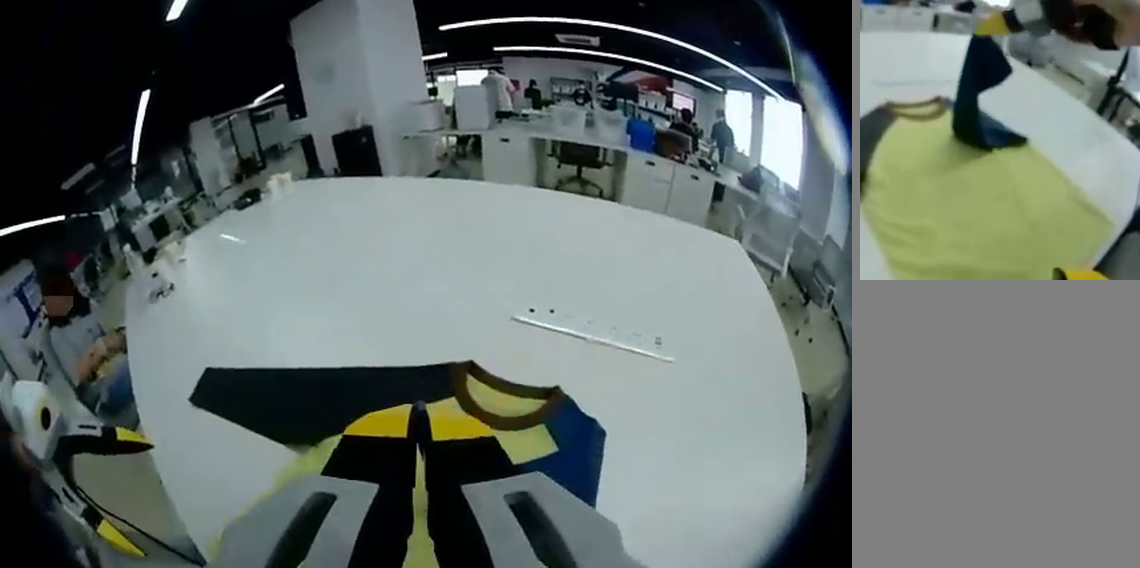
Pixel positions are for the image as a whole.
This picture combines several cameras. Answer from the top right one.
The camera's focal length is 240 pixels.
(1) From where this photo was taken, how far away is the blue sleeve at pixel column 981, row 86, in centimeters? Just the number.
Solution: 36.9
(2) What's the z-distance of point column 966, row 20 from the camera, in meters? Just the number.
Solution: 2.569
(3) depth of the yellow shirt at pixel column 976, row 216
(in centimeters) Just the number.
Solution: 31.5
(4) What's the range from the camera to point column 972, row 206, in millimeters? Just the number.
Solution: 326
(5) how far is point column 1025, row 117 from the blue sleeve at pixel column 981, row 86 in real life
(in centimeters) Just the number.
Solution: 27.6
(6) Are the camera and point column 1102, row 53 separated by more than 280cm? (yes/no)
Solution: Yes
